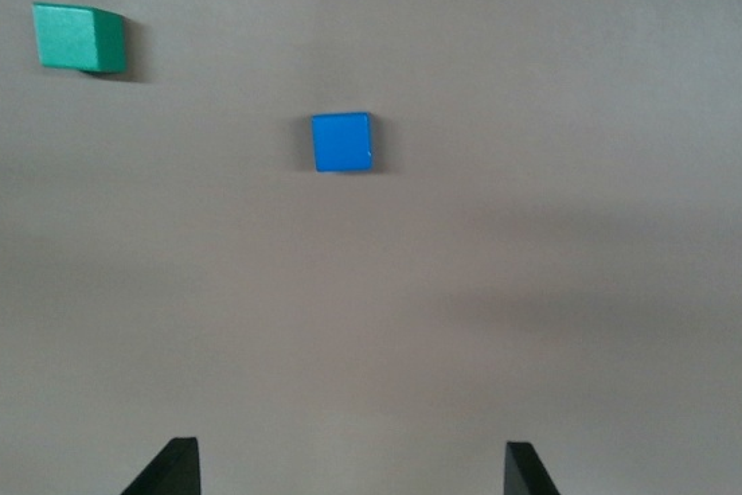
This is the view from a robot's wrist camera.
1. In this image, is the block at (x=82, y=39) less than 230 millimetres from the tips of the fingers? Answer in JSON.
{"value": false}
